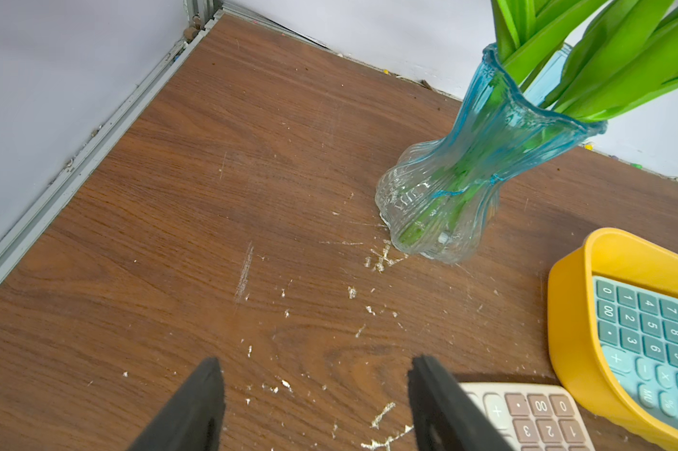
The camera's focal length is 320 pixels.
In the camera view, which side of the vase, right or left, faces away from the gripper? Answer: right
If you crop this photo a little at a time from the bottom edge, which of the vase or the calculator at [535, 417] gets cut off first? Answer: the calculator
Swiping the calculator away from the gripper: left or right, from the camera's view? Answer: right
